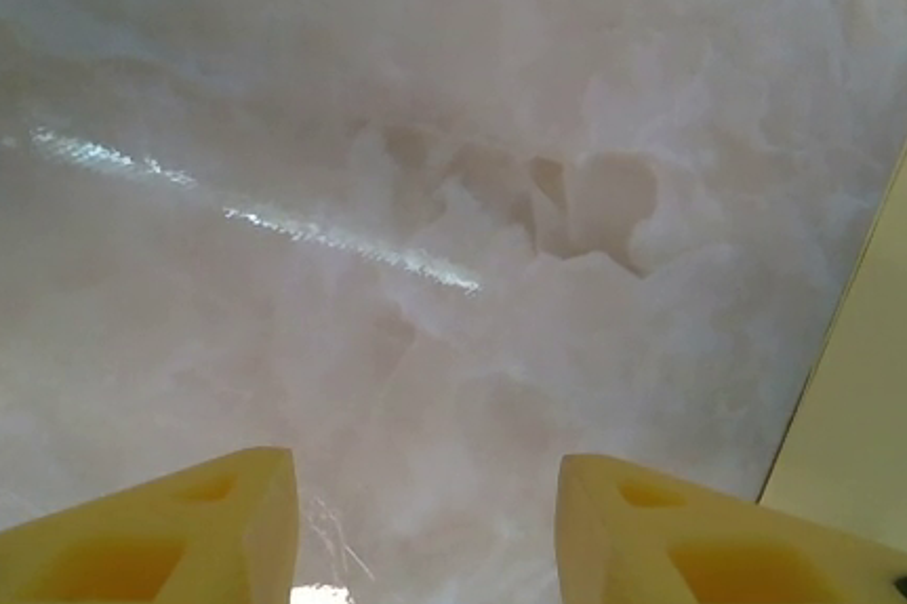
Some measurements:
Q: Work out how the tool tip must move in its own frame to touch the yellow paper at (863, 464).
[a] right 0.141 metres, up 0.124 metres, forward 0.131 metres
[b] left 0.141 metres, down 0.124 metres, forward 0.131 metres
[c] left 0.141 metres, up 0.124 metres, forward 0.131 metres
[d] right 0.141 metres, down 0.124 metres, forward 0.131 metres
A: d
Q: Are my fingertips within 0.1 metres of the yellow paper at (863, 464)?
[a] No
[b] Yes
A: a
